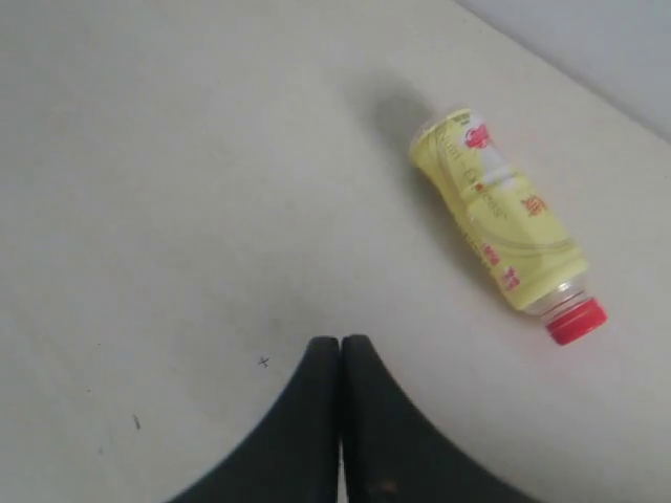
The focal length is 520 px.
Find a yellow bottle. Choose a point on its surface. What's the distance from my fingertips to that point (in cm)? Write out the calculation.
Where the fingertips would meet: at (340, 376), depth ≈ 12.0 cm
Yellow bottle: at (502, 226), depth ≈ 39.3 cm
Ahead = object depth − fingertip depth = 39.3 − 12.0 = 27.3 cm
Right of the fingertips ≈ 12.7 cm
Down from the fingertips ≈ -3.7 cm
Distance = √(ahead² + right² + down²) = √(27.3² + 12.7² + (-3.7)²) = 30.3 cm
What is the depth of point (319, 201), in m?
0.471
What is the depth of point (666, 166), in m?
0.468
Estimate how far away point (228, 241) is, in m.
0.460
